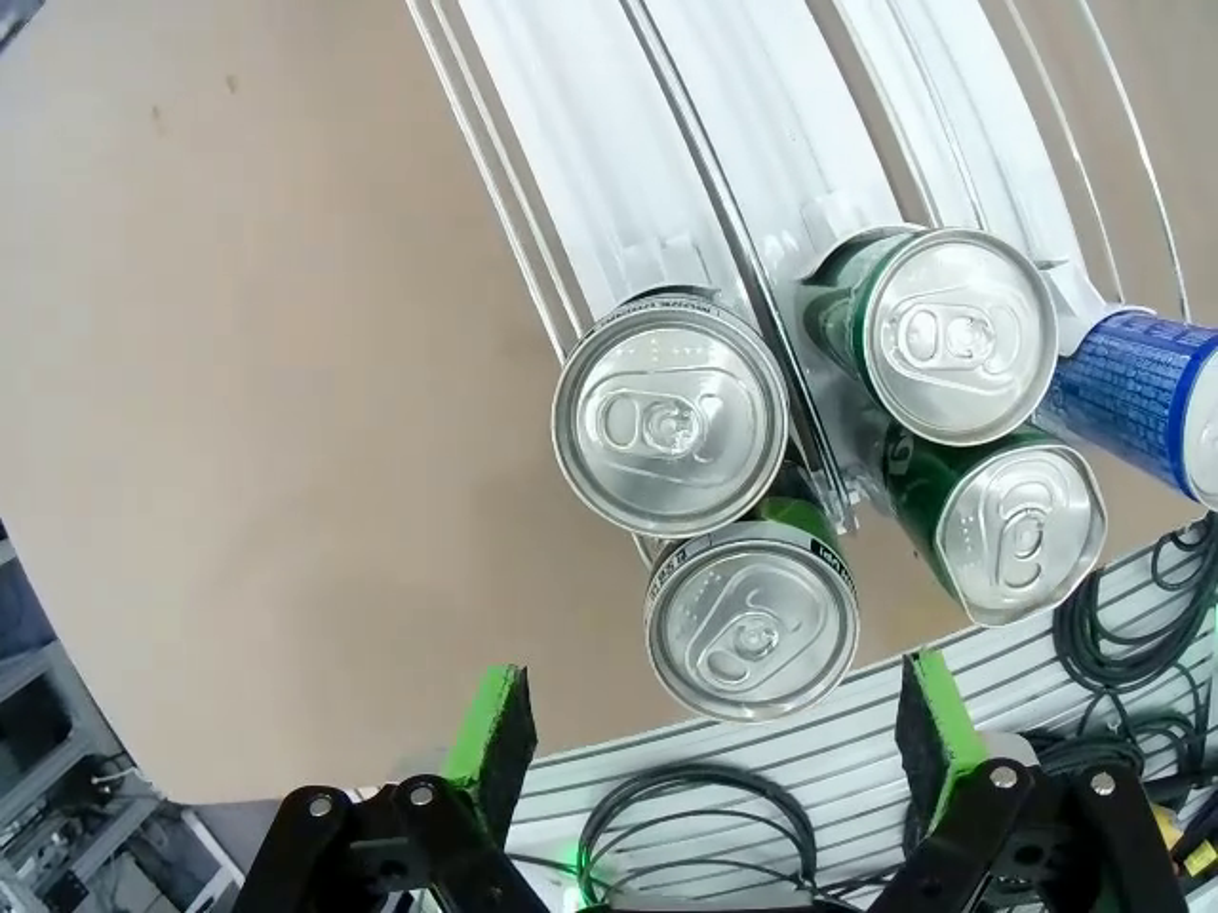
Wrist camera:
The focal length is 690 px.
would the dark-labelled can at (750,600) be more than 30 mm across
Return a boolean.
Answer:
True
distance the blue-and-white can at (1135,390) and the dark-labelled can at (750,600)
Measure in millimeters. Number only.
Answer:
135
Quick one: depth of the blue-and-white can at (1135,390), in millimeters? Number only.
Answer:
164
How far back from the lens is the dark-labelled can at (750,600), in millimeters? Number only.
Answer:
165
